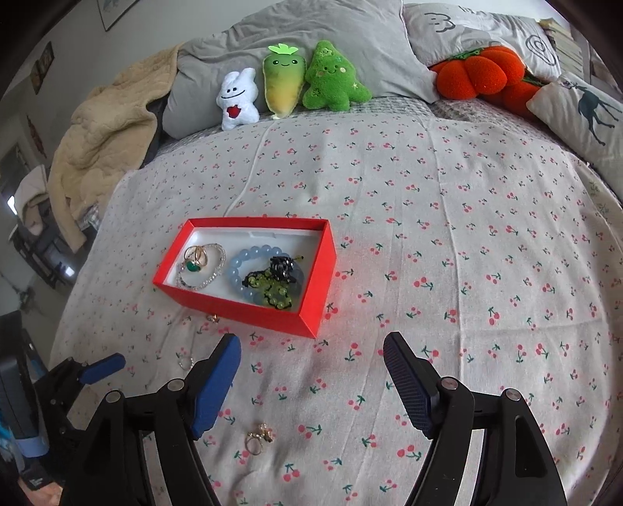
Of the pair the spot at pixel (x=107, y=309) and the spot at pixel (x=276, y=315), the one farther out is the spot at pixel (x=107, y=309).
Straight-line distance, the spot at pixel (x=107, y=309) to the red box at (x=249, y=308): 30.2 cm.
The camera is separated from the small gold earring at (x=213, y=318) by 24.0 cm.
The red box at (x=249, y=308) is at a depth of 18.3 cm.
